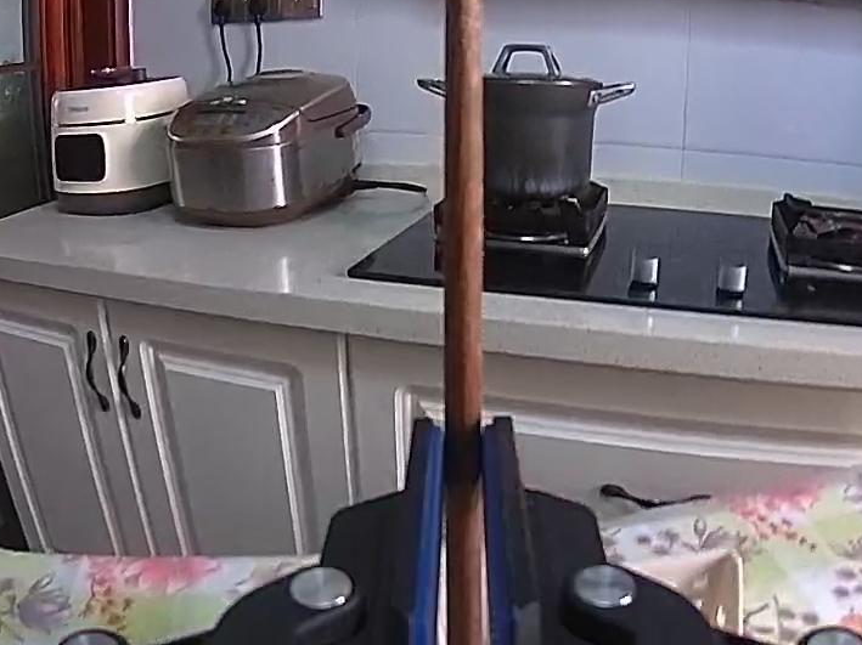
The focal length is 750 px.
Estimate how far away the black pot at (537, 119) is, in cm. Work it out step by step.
Real span: about 17.5 cm
Edges: (509, 198), (563, 74)
Span in the image = sqrt((563 - 509)^2 + (198 - 74)^2) = 135 px
Depth = focal length * real span / span in the image = 750 * 17.5 / 135 = 97.2 cm
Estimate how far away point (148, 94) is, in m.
1.180
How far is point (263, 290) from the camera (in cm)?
85.6
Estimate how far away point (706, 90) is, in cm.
120.4
